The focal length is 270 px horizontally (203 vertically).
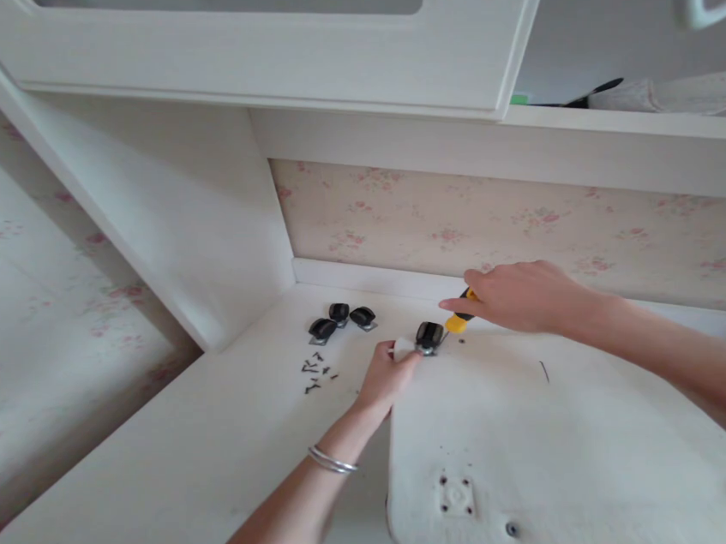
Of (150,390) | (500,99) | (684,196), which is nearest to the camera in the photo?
(500,99)

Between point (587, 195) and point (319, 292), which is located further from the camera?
point (319, 292)

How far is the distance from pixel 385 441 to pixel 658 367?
30.3 cm

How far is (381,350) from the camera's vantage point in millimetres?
431

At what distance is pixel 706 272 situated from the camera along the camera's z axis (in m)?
0.446

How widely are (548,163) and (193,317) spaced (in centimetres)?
70.1

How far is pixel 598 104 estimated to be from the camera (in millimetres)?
215

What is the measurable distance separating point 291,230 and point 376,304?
325 mm

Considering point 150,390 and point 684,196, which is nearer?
point 684,196

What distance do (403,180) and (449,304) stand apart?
0.361 m

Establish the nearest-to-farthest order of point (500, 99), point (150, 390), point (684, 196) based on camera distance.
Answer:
point (500, 99), point (684, 196), point (150, 390)

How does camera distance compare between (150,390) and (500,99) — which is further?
(150,390)

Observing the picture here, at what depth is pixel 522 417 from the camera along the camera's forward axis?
1.065ft

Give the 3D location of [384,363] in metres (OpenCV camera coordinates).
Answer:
(0.035, 0.176, 0.397)

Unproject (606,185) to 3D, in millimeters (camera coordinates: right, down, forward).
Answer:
(428, -202, 386)

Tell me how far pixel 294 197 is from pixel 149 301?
36.8 centimetres

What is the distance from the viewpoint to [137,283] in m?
0.518

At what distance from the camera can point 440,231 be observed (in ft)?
1.851

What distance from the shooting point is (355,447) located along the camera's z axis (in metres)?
0.324

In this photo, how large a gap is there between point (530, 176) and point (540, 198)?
0.198ft

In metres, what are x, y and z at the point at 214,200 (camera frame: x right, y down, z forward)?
(-0.225, -0.149, 0.458)

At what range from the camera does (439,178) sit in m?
0.476

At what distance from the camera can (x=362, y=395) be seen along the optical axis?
0.359 metres
